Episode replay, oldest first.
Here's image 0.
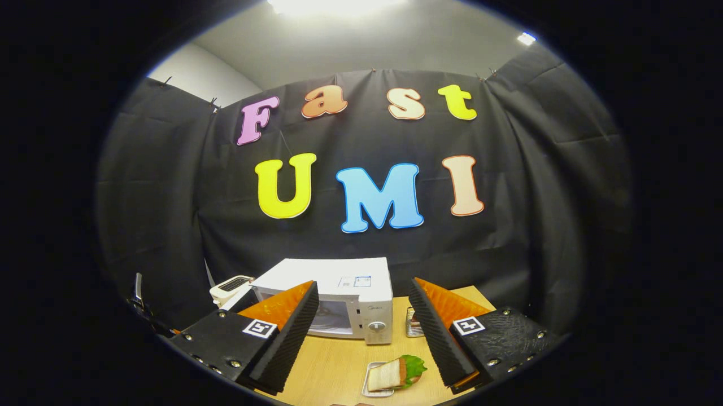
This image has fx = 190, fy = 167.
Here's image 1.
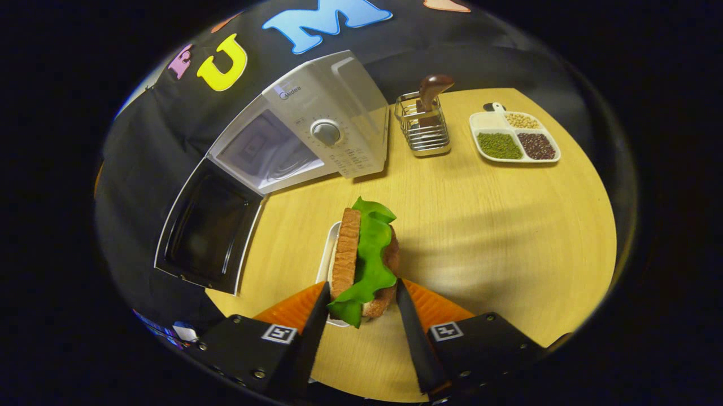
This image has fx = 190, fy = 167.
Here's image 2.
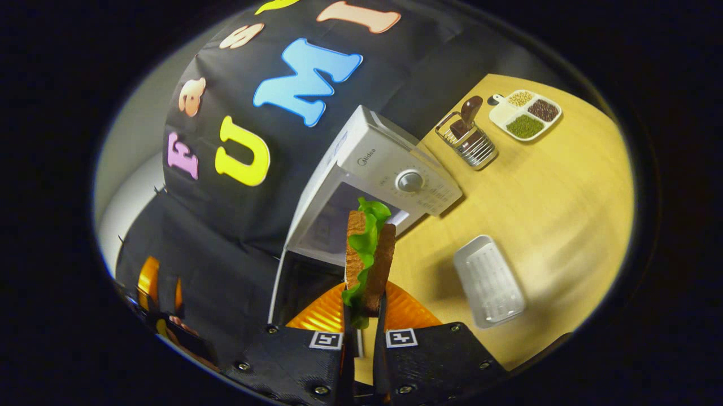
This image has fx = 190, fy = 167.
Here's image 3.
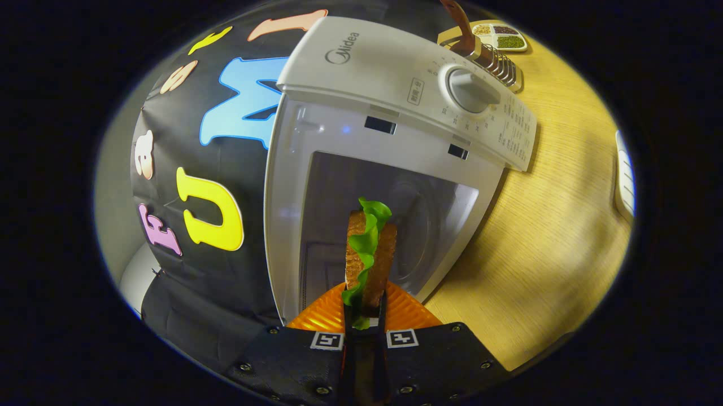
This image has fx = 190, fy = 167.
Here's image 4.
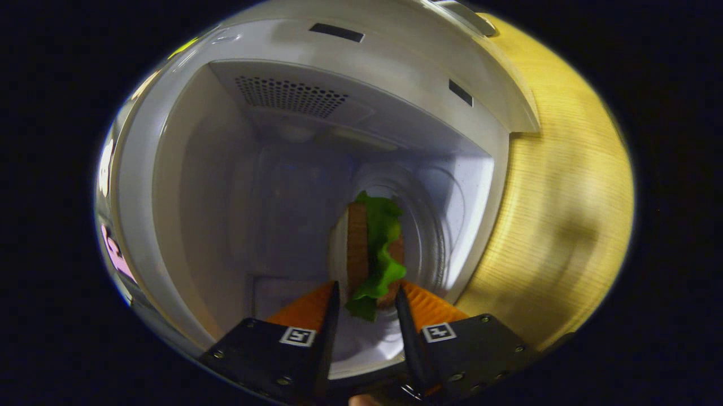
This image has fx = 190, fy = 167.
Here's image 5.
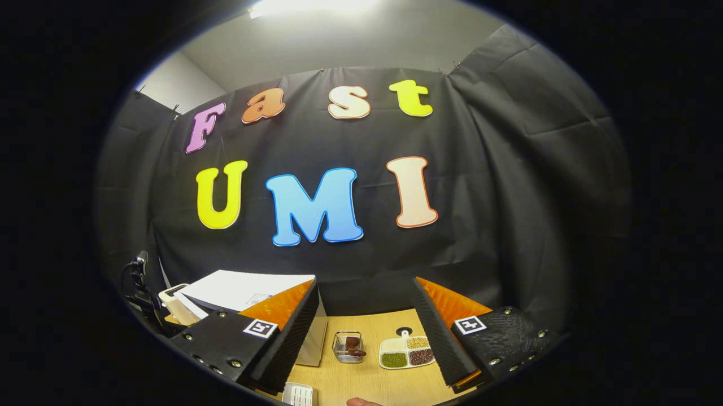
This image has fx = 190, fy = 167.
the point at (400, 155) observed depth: 683 mm
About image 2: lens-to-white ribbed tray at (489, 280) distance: 207 mm
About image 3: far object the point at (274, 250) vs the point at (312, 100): the point at (274, 250)
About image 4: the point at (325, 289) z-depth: 112 mm
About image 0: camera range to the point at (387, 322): 367 mm
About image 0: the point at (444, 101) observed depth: 713 mm
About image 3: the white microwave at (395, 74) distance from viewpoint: 67 mm
